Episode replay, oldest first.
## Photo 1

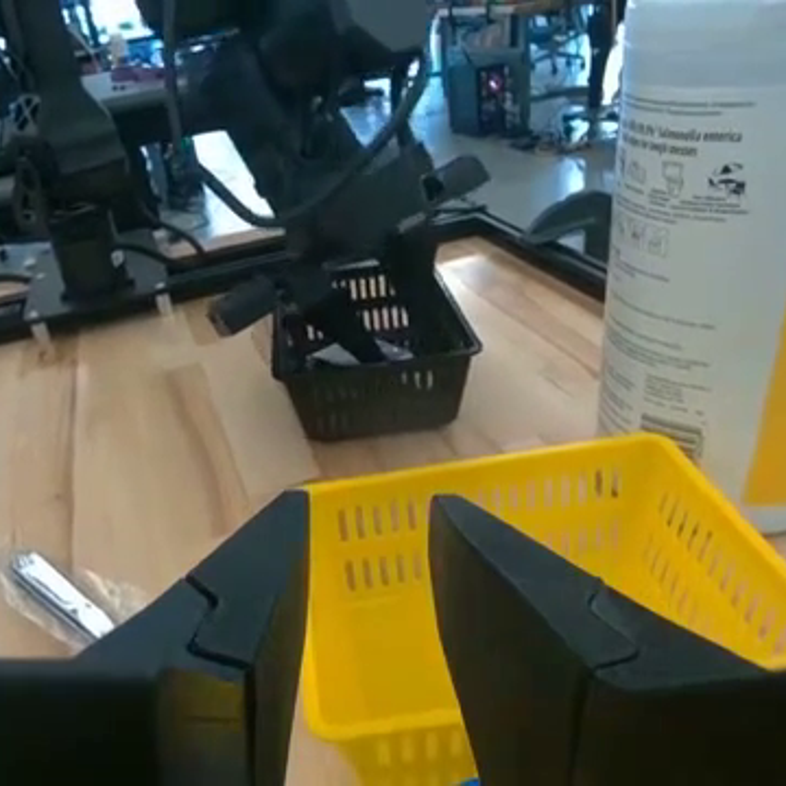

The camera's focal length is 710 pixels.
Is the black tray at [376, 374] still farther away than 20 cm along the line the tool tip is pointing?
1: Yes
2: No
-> 1: Yes
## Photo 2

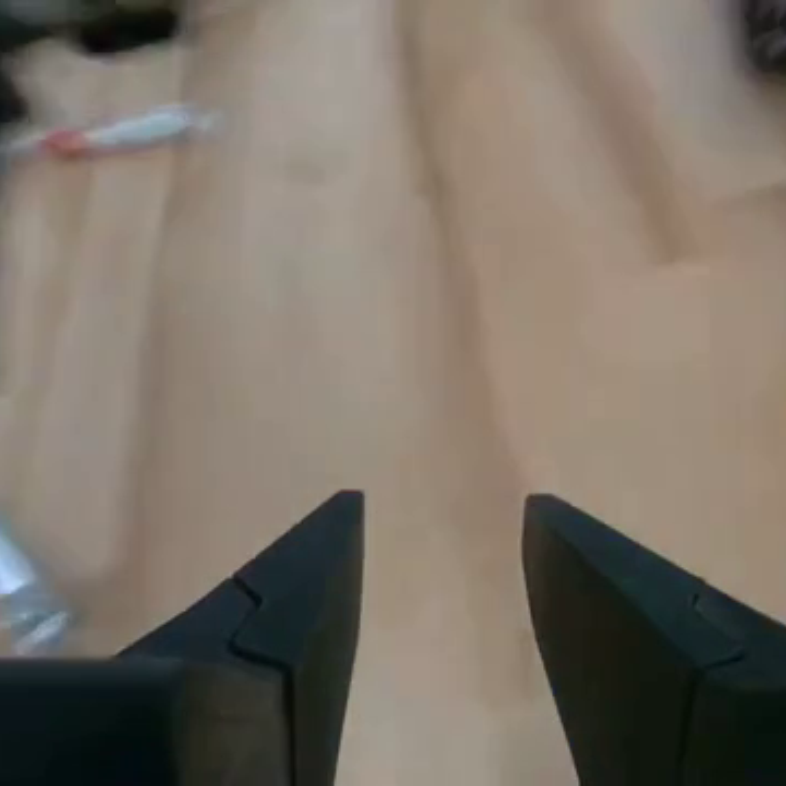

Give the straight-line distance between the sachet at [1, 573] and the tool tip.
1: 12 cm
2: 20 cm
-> 2: 20 cm
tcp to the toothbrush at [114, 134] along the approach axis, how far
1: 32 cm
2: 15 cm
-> 1: 32 cm
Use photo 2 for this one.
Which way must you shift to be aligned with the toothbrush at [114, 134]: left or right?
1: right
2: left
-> 2: left
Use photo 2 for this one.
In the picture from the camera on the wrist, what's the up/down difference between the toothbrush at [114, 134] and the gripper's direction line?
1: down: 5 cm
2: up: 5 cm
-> 2: up: 5 cm
